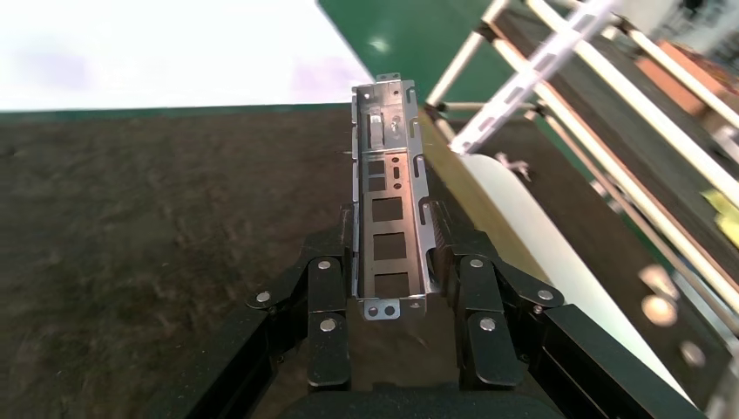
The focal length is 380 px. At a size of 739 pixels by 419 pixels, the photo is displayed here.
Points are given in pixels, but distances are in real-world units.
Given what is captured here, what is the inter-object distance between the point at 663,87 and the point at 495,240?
1376mm

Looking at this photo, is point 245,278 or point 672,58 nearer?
point 245,278

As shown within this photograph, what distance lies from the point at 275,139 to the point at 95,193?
0.399 ft

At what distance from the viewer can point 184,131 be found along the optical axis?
25.1 cm

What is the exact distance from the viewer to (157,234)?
204mm

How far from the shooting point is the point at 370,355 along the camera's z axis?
0.218 meters

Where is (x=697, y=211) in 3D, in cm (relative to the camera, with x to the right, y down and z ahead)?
(62.5, -0.5, 71.7)

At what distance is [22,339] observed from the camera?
155 millimetres

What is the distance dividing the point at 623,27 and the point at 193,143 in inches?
63.89

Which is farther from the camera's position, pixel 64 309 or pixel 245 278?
pixel 245 278

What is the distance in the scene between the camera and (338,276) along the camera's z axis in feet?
0.380

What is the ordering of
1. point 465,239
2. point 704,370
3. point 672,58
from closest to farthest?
point 465,239 < point 704,370 < point 672,58

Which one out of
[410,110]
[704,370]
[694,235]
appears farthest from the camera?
[704,370]

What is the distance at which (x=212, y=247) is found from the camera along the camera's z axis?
21.3 cm

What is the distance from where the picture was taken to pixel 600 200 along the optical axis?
1370 mm

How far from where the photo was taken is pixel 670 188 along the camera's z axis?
73.5 centimetres

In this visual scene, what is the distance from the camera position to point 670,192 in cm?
73.2

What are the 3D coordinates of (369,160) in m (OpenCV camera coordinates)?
(0.000, -0.026, 0.183)

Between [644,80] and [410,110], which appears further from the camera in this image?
[644,80]

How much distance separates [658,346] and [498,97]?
3.133ft

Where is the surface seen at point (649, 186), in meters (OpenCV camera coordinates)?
(0.559, -0.056, 0.752)

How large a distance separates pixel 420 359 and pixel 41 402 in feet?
0.590

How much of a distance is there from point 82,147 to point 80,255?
70 millimetres
